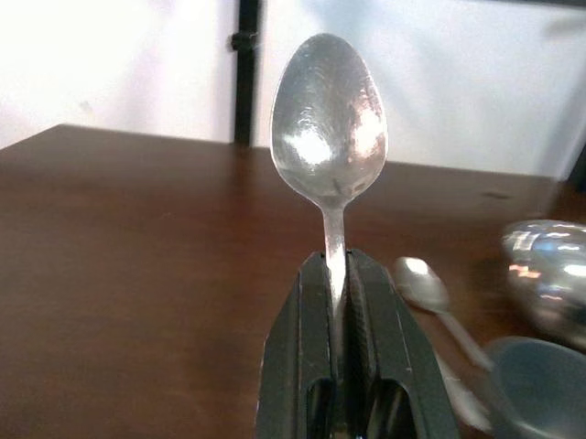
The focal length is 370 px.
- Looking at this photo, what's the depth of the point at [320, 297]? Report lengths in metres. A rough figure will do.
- Roughly 0.08 metres.
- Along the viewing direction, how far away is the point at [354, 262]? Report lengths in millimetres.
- Approximately 95 millimetres.
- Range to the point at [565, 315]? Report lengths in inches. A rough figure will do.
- Approximately 14 inches.
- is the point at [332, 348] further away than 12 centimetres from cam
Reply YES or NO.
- NO
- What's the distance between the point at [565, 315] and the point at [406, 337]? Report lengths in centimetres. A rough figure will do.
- The distance is about 37 centimetres.
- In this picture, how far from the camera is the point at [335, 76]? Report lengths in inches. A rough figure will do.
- Somewhere near 5 inches.
